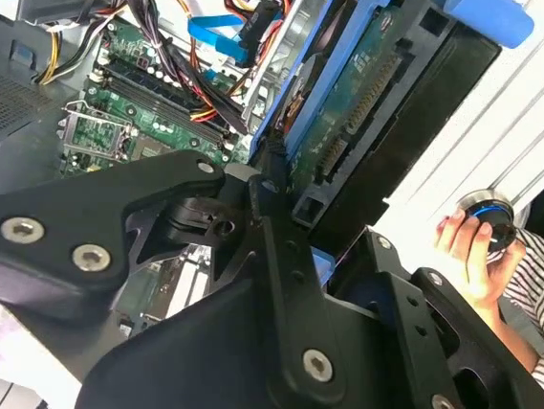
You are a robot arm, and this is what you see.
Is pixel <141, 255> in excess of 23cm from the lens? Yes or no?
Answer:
No.
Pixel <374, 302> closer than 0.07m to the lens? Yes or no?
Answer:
No.
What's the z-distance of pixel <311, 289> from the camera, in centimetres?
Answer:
It's about 7.8cm away.
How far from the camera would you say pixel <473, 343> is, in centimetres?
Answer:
It's about 9.5cm away.
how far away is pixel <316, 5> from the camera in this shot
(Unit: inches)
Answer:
Around 9.3in.
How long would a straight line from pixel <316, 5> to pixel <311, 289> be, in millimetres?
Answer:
approx 215mm
